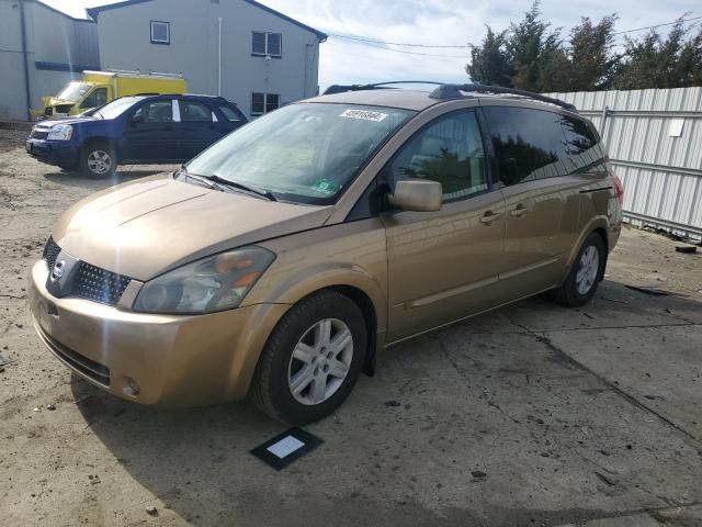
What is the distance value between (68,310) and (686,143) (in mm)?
9528

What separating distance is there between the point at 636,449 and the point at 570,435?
13.5 inches

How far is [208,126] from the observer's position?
1279 cm

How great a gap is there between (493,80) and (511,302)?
33340mm

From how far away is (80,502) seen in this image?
2566mm

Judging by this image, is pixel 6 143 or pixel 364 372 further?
pixel 6 143

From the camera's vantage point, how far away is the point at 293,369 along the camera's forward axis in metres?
3.12

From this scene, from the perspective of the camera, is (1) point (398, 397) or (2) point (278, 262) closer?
(2) point (278, 262)

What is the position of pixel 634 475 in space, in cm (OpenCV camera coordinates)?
(144, 108, 300)

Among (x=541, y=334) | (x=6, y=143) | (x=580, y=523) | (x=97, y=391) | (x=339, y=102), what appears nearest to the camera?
(x=580, y=523)

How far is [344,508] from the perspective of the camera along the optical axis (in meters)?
2.63

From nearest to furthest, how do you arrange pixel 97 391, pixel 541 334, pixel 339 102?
pixel 97 391, pixel 339 102, pixel 541 334

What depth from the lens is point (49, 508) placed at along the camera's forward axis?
2518mm

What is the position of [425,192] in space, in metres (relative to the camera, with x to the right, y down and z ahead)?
(0.41, -0.39, 3.27)

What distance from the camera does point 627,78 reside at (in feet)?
85.6

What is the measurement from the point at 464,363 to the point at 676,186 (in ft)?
24.1

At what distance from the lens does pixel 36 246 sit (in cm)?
646

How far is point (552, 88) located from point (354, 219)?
29755 millimetres

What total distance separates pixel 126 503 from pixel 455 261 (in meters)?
2.35

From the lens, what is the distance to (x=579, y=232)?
17.0 feet

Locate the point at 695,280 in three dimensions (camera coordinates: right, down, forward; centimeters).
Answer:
(415, 20, 711)

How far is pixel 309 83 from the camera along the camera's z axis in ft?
102

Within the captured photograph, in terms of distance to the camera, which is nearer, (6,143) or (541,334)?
(541,334)
